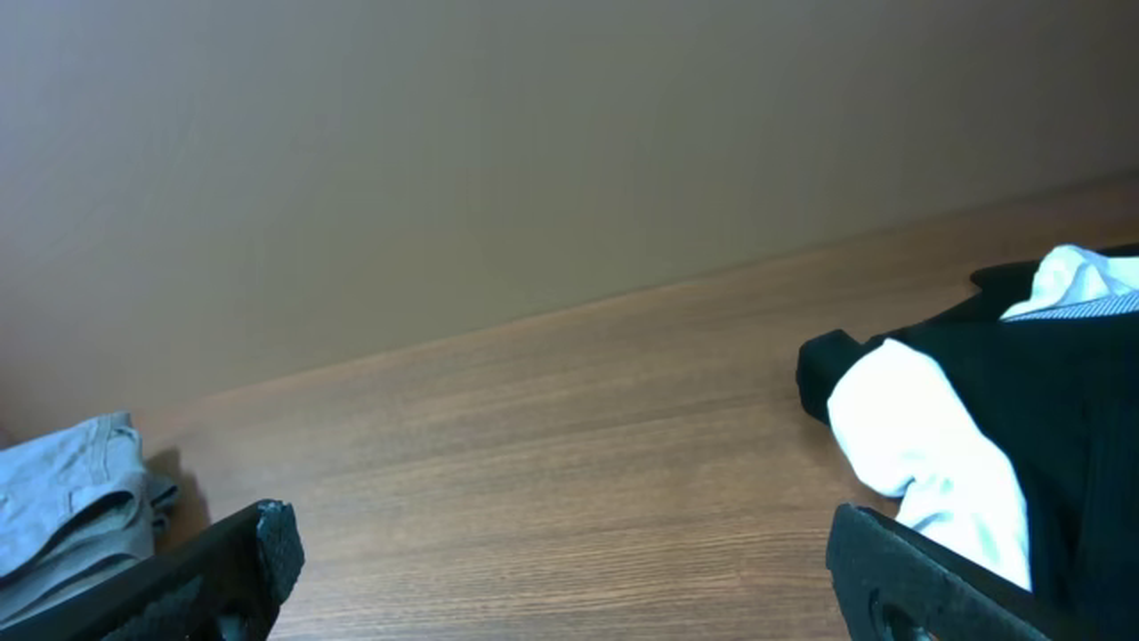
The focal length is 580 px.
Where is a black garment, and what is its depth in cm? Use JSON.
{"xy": [1042, 374], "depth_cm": 32.0}
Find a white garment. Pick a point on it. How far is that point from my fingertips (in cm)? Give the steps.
Where the fingertips would meet: pixel (563, 530), depth ≈ 9.5 cm
White garment: pixel (922, 456), depth ≈ 28.3 cm
Ahead = object depth - fingertip depth = 28.3 - 9.5 = 18.8 cm
Right of the fingertips ≈ 17.7 cm
Down from the fingertips ≈ 3.4 cm
Straight-line distance = √(ahead² + right² + down²) = √(18.8² + 17.7² + 3.4²) = 26.0 cm
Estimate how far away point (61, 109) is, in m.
0.593
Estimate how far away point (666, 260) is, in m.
0.608
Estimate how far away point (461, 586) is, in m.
0.339
